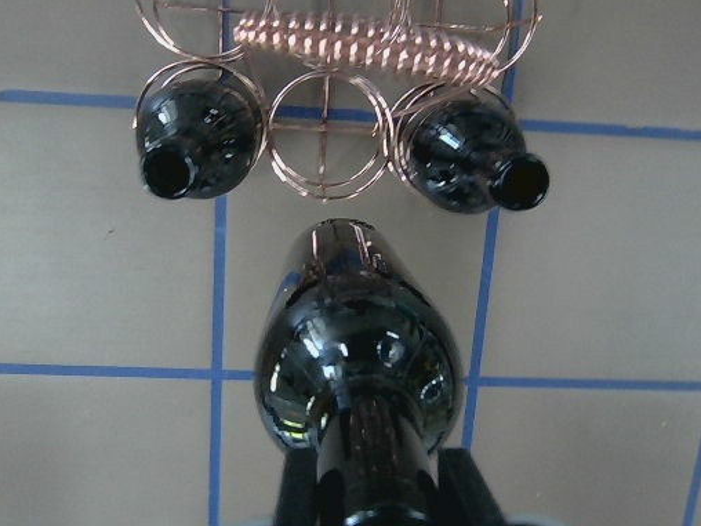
Which has the lower depth value, the surface at column 312, row 202 or the surface at column 442, row 198?
(A) the surface at column 312, row 202
(B) the surface at column 442, row 198
(B) the surface at column 442, row 198
in the picture how much farther away the surface at column 54, row 465 is than the surface at column 362, row 430
(A) 80 cm
(B) 43 cm
(B) 43 cm
How far is the surface at column 362, row 430 located from the surface at column 442, row 198?
(A) 53 cm
(B) 25 cm
(B) 25 cm
What is the depth value of the surface at column 264, row 271?
(A) 56 cm
(B) 33 cm
(C) 95 cm
(A) 56 cm
How far into the scene is the surface at column 650, row 151, counting from the camera?
(A) 28 cm
(B) 57 cm
(C) 14 cm
(D) 7 cm
(B) 57 cm
What depth does the camera see the surface at column 563, row 200 at?
(A) 31 cm
(B) 57 cm
(C) 107 cm
(B) 57 cm
Let me check the distance from the surface at column 650, row 151 to the surface at column 312, row 202.
(A) 142 cm
(B) 50 cm
(C) 85 cm
(D) 30 cm
(D) 30 cm
What's the distance between the surface at column 54, row 465 and the surface at column 264, row 271?
(A) 15 cm
(B) 8 cm
(C) 4 cm
(D) 27 cm
(D) 27 cm
